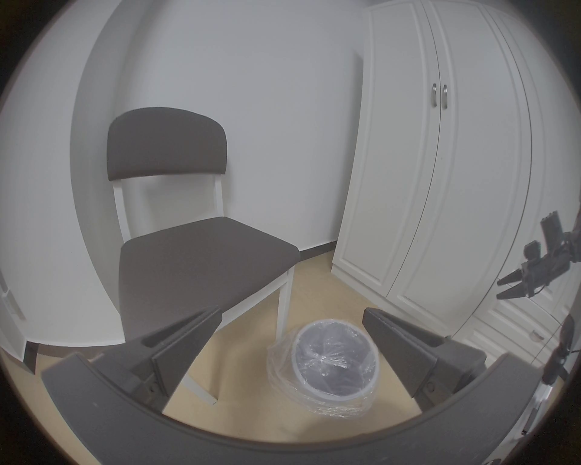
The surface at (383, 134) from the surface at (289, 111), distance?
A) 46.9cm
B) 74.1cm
A) 46.9cm

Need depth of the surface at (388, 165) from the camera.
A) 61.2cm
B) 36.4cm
A) 61.2cm

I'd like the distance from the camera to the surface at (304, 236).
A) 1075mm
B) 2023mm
A) 1075mm

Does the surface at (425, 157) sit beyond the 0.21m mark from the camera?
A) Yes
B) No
A) Yes

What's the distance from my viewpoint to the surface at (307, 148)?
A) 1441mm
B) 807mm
B) 807mm

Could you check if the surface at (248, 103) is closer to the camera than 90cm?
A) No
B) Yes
B) Yes

